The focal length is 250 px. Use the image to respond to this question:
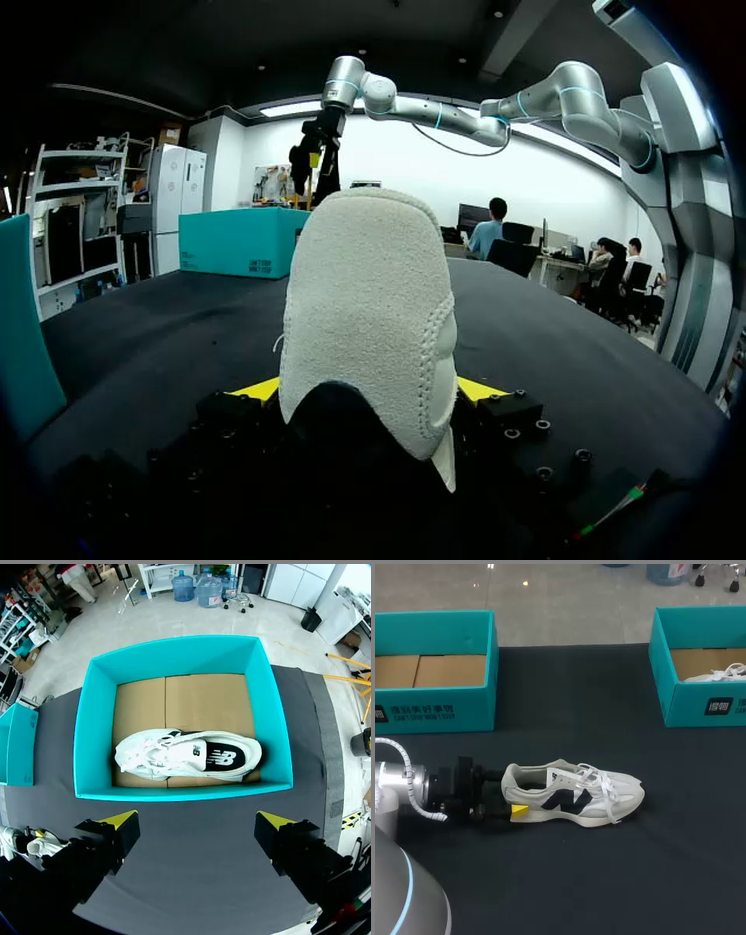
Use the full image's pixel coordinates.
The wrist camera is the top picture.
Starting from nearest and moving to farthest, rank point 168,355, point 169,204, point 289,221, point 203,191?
1. point 168,355
2. point 289,221
3. point 169,204
4. point 203,191

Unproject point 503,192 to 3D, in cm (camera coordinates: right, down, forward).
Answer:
(182.5, -128.7, 284.6)

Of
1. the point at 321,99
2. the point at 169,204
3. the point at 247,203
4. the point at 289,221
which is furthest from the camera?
the point at 247,203

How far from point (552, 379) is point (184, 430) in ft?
0.93

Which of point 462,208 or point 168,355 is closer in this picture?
point 168,355

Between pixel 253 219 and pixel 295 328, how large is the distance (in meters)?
0.43

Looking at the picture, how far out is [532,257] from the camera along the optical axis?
1.68 m

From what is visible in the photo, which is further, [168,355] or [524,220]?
[524,220]

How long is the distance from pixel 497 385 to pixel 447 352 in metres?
0.13

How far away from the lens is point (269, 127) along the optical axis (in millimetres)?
3049

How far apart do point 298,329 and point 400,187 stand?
322.7cm

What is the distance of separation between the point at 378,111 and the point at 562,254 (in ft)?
10.02

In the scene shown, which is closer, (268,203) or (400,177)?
(400,177)

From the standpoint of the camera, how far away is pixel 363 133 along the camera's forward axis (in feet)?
9.55

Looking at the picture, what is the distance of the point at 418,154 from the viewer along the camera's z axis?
2.89 m

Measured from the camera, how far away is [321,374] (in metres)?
0.07

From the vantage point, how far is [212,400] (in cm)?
6.4

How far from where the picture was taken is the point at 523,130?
2.40 meters

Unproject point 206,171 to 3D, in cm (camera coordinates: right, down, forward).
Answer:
(-232.2, -161.0, 264.2)

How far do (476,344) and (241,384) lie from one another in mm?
225

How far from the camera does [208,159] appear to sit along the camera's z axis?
2.61m

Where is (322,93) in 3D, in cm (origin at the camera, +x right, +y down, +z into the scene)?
(-13.3, -54.0, 52.4)

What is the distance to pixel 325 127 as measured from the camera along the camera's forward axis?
0.55 meters
